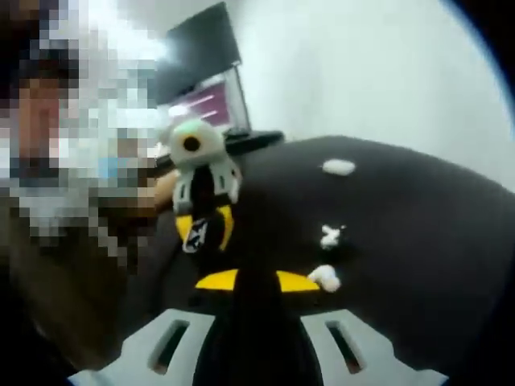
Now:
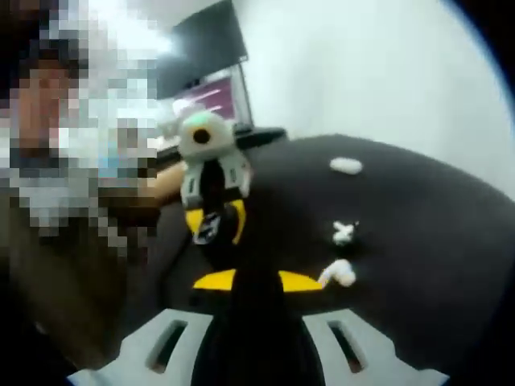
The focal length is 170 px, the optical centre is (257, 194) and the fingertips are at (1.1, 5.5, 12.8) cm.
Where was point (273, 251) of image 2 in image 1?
[268, 252]
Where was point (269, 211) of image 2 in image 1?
[259, 216]
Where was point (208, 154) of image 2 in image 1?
[200, 160]
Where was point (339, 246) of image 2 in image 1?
[326, 250]
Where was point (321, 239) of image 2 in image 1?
[311, 242]
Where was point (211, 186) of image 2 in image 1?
[201, 192]
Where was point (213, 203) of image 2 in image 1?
[203, 209]
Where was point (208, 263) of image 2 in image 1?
[197, 269]
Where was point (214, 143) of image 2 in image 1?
[205, 150]
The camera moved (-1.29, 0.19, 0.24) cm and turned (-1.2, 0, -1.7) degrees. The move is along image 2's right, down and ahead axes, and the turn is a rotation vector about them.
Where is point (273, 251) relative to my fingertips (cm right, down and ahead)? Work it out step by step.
In image 1: (268, 252)
Lens distortion: too large to triangulate
Estimated depth ≈ 15.6 cm
Right of the camera ≈ 1.6 cm
Down from the camera ≈ 5.4 cm
Offset = (right, down, depth) - fingertips = (1.6, 5.4, 15.6) - (1.1, 5.5, 12.8) = (0.5, -0.1, 2.8) cm
Between the fingers? no
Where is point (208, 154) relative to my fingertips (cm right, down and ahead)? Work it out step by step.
In image 1: (200, 160)
Lens distortion: small
Without the rotation = (200, 160) rotated by (1.2, 0, 1.7) degrees = (201, 155)
Shift in x = 201 - 208 = -7 px, too small to triangulate
Estimated depth ≈ 22.5 cm
Right of the camera ≈ -6.8 cm
Down from the camera ≈ -5.5 cm
Offset = (right, down, depth) - fingertips = (-6.8, -5.5, 22.5) - (1.1, 5.5, 12.8) = (-7.9, -11.0, 9.7) cm
Between the fingers? no
